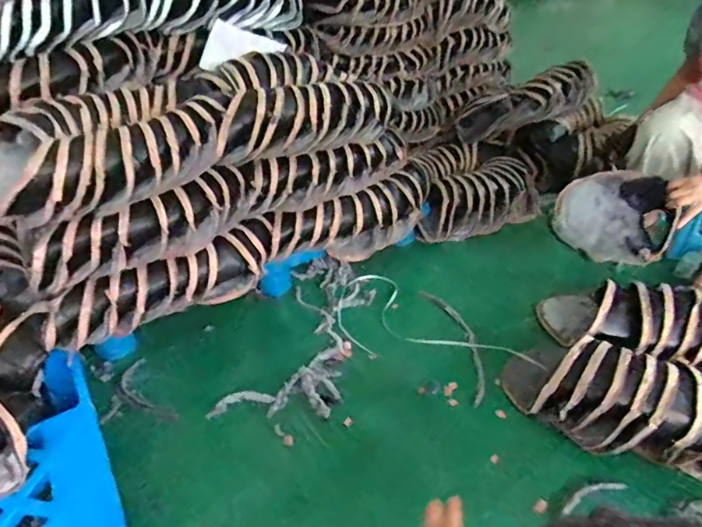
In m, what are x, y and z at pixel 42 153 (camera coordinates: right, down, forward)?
(-0.613, -0.219, 1.077)

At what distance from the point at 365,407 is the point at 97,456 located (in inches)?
20.54

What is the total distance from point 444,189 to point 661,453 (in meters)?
0.95

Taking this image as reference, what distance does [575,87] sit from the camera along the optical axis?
6.003 feet

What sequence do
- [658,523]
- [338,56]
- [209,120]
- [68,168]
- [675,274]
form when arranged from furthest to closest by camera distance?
[338,56] > [675,274] > [209,120] > [68,168] > [658,523]

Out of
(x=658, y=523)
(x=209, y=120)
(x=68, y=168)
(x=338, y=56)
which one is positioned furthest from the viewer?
(x=338, y=56)

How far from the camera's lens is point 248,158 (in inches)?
49.25

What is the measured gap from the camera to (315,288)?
1465 millimetres

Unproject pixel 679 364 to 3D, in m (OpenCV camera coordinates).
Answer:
(0.667, 0.205, 1.032)

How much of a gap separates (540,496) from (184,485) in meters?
0.68

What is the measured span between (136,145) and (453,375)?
84.6 centimetres

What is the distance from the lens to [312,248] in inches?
54.00

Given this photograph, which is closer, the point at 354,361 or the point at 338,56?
the point at 354,361

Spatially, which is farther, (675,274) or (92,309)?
(675,274)

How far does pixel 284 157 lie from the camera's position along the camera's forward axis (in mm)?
1290

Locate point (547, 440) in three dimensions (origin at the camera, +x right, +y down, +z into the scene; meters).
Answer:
(0.402, 0.362, 1.053)

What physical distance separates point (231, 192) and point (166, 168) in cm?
16.0

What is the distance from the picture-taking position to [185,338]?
53.68 inches

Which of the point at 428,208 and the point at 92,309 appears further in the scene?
the point at 428,208

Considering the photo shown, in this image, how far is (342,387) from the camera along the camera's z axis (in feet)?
3.92

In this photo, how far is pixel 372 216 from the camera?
4.573ft

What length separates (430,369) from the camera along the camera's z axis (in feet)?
3.99

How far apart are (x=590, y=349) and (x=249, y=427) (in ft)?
2.47
